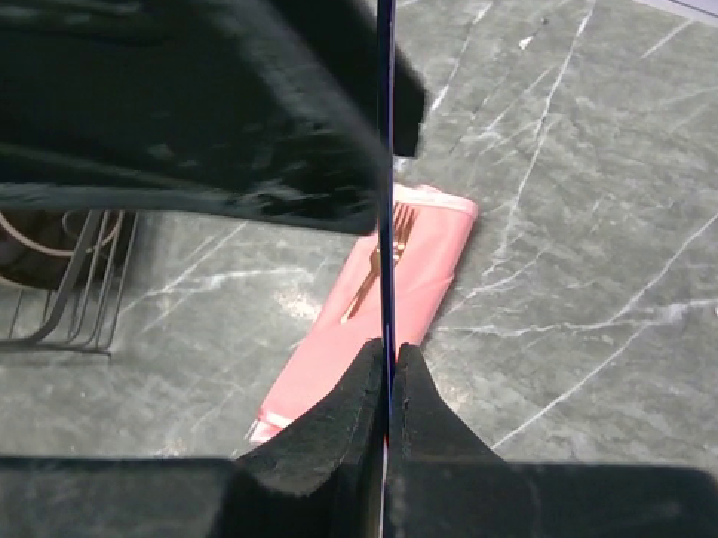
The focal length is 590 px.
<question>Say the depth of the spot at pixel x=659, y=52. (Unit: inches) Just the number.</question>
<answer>20.2</answer>
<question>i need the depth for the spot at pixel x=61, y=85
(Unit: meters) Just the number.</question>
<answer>0.081</answer>
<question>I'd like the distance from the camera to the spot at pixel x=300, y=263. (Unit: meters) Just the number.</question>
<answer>0.518</answer>
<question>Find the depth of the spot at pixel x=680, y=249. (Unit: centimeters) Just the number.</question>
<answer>43.8</answer>
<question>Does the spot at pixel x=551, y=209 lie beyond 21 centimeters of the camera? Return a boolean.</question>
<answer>true</answer>
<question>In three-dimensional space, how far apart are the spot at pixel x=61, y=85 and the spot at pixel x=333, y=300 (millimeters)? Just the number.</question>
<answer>409</answer>
